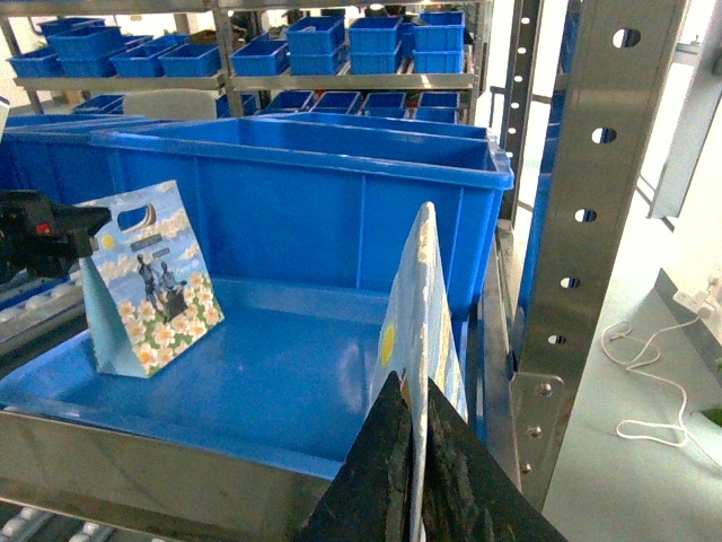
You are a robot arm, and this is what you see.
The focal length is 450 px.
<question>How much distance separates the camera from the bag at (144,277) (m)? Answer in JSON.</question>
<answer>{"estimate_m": 0.391}</answer>
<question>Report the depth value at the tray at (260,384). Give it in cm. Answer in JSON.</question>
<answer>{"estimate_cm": 40.2}</answer>
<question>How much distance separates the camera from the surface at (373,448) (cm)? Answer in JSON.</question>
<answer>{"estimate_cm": 7.4}</answer>
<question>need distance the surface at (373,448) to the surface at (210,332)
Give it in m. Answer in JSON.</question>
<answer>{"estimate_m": 0.434}</answer>
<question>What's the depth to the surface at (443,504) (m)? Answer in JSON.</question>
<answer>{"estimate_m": 0.073}</answer>
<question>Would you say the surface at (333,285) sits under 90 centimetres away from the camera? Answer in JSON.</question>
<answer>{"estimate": true}</answer>
